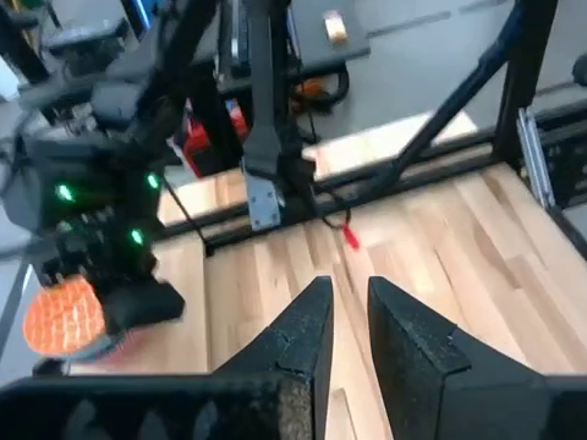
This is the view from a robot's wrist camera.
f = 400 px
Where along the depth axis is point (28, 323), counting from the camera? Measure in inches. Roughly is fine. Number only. 18
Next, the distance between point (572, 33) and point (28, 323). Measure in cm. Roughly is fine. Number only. 297
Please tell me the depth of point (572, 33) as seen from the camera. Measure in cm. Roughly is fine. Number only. 229
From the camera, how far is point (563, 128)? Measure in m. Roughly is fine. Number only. 0.65
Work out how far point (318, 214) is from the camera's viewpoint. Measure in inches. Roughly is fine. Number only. 26
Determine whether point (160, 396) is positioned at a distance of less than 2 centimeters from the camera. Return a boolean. False
